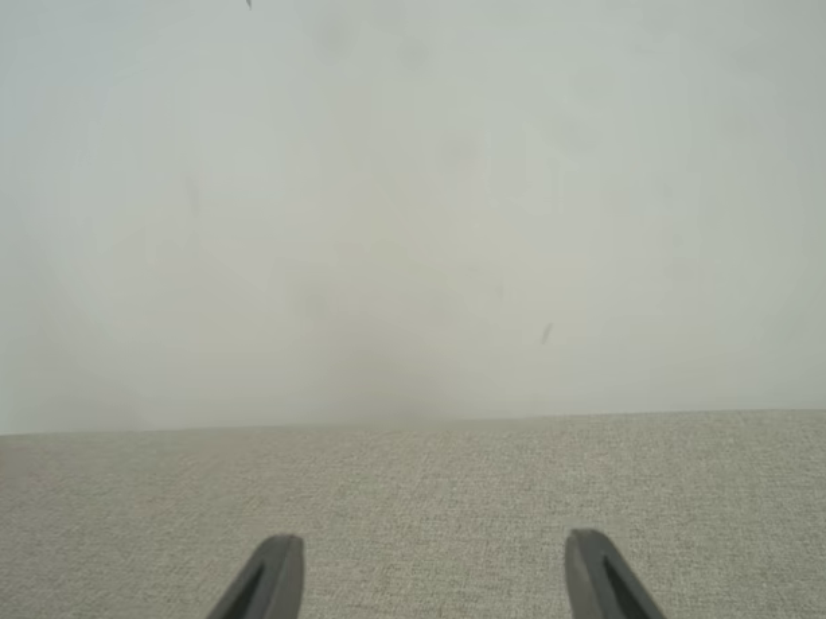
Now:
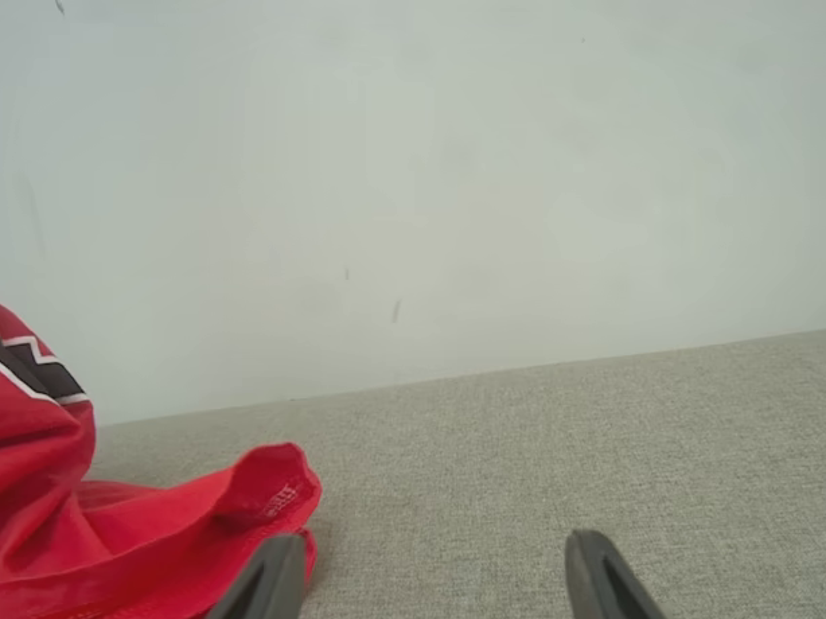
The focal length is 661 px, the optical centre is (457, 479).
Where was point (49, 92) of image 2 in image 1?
[225, 87]
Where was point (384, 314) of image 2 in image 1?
[533, 337]
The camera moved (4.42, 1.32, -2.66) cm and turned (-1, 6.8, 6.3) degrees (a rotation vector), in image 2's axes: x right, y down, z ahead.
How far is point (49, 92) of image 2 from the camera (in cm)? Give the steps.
In image 1: (225, 87)
Lens distortion: too large to triangulate
Depth: about 44.5 cm
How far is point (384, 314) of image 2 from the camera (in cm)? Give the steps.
In image 1: (533, 337)
Lens distortion: small
Corrected for the turn = (533, 337) rotated by (1, -6.8, -6.3) degrees = (438, 322)
Shift in x = 438 - 384 = 54 px
Pixels from centre = 438 - 457 = -19 px
Depth = (focal length * move right - pixels from centre * move ahead) / shift = (661 * 4.42 - (-19) * (-2.66)) / 54 = (2921.62 - 50.54) / 54 = 2871.08 / 54 = 53.2 cm
